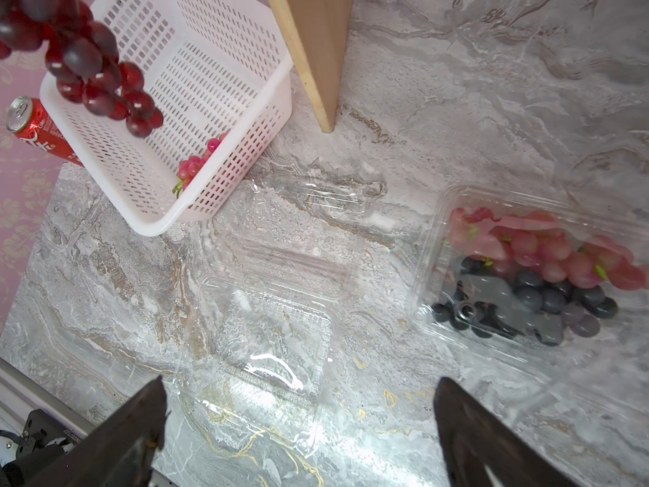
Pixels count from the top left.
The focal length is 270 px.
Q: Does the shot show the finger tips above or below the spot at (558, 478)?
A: In the shot, the finger tips are above the spot at (558, 478).
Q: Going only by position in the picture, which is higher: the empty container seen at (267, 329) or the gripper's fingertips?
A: The empty container seen at (267, 329) is higher in the picture.
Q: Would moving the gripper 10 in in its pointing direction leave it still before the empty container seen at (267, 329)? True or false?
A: False.
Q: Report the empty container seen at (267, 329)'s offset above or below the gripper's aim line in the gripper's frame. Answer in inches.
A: Shift 6.3 in down.
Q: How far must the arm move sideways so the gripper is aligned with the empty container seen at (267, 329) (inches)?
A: Estimate: 1.4 in to the left.
